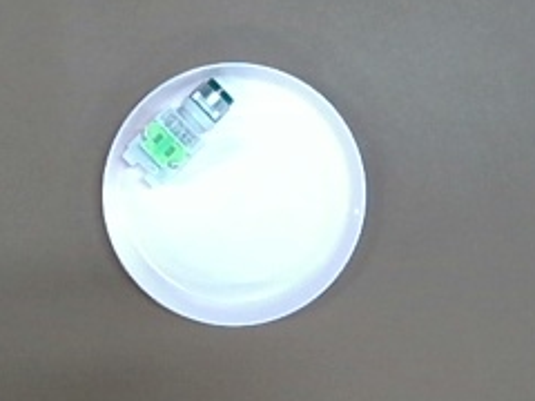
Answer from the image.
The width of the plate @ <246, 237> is 18 centimetres.
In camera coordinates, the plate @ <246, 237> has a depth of 62 centimetres.
